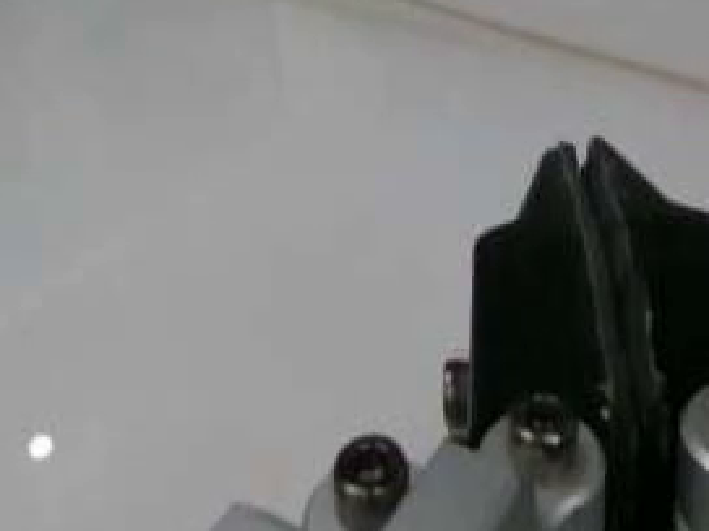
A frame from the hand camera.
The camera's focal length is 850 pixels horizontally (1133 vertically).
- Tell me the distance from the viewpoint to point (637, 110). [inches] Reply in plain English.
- From where the picture was taken, point (637, 110) is about 14.8 in away.
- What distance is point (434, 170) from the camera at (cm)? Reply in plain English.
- The depth of point (434, 170) is 37.0 cm.
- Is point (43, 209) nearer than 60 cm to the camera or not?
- yes
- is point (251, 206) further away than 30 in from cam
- no
